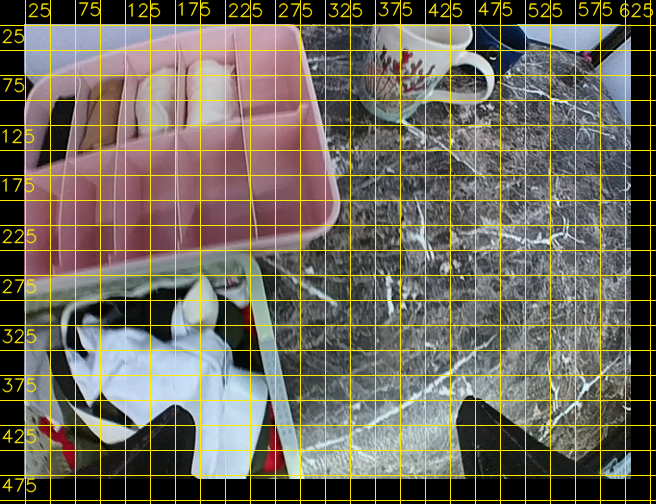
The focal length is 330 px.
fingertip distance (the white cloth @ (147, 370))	186 millimeters
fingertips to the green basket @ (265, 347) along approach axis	106 millimeters
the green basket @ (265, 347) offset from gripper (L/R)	Left by 40 millimeters
